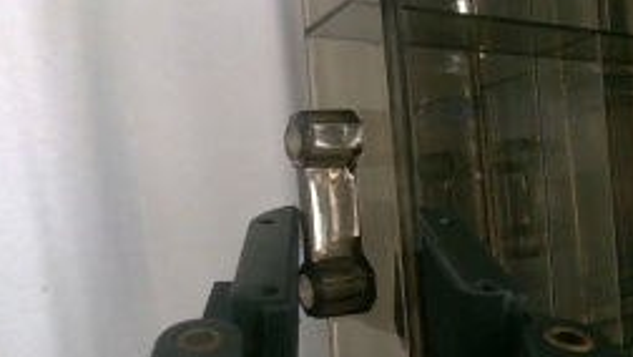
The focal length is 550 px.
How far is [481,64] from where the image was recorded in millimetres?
175

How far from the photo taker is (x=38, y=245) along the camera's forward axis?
0.486 ft

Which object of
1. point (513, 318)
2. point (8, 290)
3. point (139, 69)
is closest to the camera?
point (513, 318)

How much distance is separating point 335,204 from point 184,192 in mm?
99

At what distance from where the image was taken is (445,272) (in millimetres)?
74

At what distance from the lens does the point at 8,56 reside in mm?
150

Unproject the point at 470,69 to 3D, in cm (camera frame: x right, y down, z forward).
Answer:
(4.9, -3.4, 17.6)

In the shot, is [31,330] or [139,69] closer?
[31,330]

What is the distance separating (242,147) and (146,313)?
0.195 feet

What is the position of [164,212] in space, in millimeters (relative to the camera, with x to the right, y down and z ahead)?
(-46, 10, 165)

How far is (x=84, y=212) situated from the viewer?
15.4 centimetres

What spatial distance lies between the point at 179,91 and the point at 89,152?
0.033 m

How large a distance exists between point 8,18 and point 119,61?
30mm

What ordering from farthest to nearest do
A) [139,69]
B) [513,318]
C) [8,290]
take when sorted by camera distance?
1. [139,69]
2. [8,290]
3. [513,318]

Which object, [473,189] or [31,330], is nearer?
[31,330]

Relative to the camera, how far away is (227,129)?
6.92 inches

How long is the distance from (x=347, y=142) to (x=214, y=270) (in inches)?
4.13

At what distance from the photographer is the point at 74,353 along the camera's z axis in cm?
14.9

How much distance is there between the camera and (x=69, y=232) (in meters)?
0.152

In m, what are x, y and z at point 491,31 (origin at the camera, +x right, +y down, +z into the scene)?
(0.053, -0.045, 0.171)

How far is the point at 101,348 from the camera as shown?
6.01 inches

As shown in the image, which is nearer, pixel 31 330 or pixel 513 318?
pixel 513 318

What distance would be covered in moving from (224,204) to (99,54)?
5.8 centimetres
